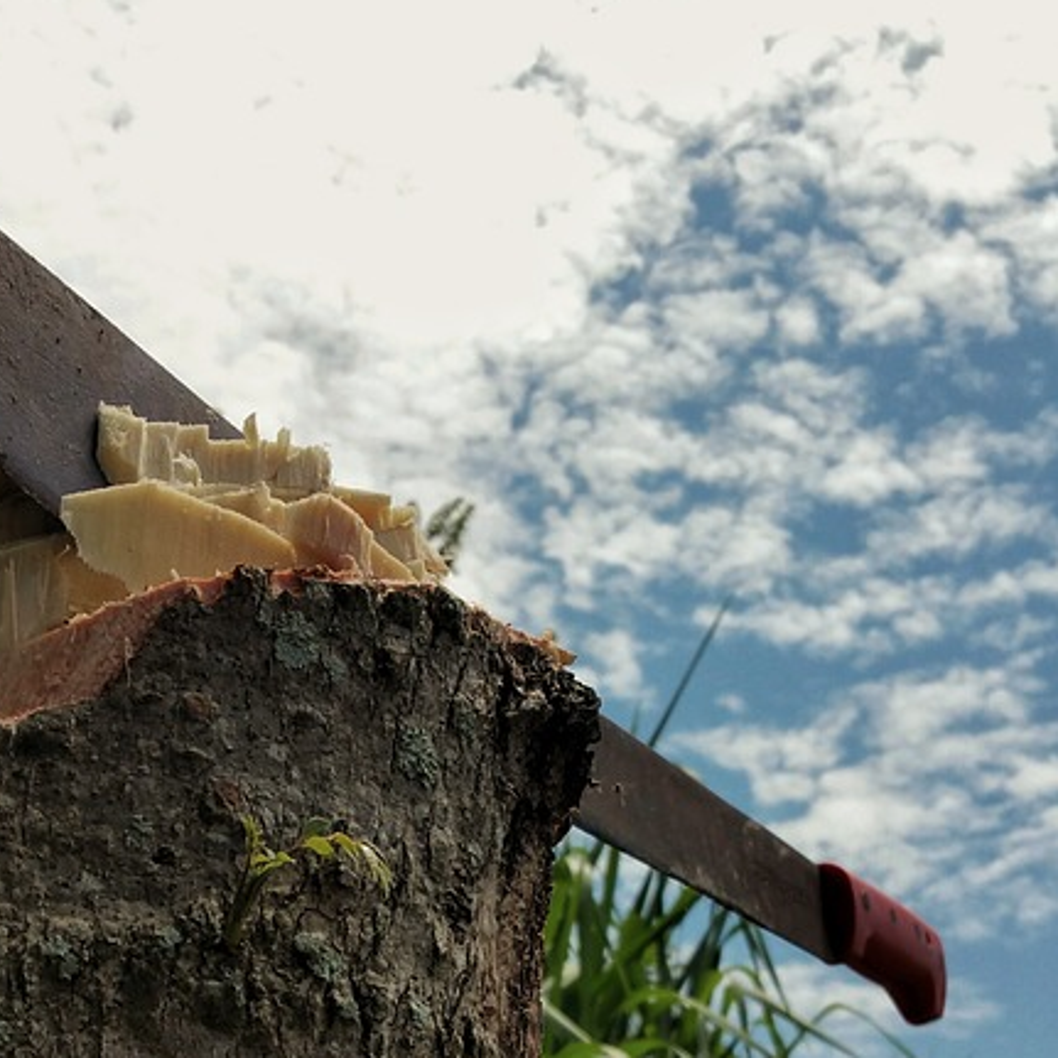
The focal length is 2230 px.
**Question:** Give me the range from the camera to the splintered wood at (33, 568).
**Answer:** 0.709 metres

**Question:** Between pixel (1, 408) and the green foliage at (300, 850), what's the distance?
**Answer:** 0.174 metres

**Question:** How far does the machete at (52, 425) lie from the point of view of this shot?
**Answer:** 0.729 metres

